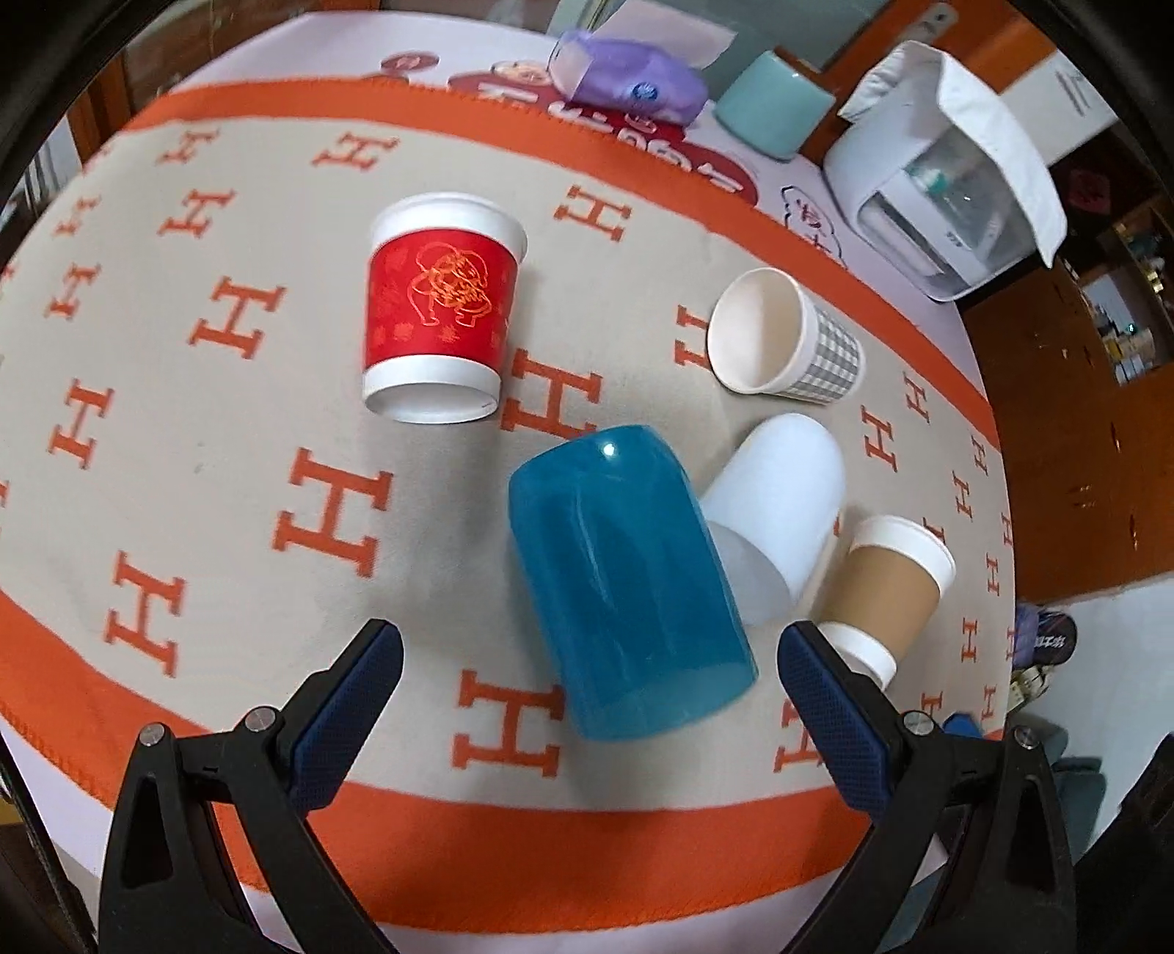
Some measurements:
Prompt: Should the camera swing right or left to bring the white cup seen at (772, 508) toward the centre of the view?
Response: right

Prompt: To find the white cup seen at (772, 508) in a copy of this photo flipped top-to-bottom, should you look on the right or left?
Response: right

